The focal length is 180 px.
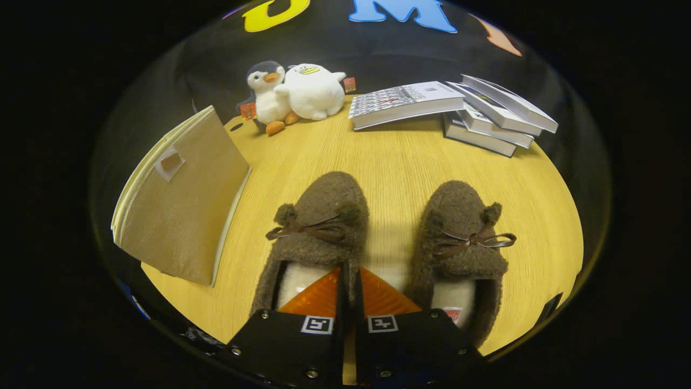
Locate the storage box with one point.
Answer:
(178, 216)

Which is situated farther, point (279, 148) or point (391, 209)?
point (279, 148)

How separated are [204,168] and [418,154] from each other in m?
0.342

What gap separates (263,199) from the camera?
10.81 inches

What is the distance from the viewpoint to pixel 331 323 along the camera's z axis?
0.064 m

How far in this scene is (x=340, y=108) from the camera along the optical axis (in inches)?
15.92

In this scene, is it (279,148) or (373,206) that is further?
(279,148)

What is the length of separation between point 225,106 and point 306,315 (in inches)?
37.44

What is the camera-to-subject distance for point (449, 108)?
257mm

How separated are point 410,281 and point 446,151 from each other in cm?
25.3

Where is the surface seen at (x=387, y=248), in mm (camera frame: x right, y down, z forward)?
(45, 64, 201)

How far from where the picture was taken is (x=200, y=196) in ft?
0.601

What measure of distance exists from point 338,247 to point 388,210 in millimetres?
111

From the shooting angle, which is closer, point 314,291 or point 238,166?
point 314,291

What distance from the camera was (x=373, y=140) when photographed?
31.5 centimetres

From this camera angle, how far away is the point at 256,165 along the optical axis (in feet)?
1.091

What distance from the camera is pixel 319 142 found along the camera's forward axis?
337 millimetres

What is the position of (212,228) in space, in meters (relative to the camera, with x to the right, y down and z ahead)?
(-0.210, 0.047, 0.209)
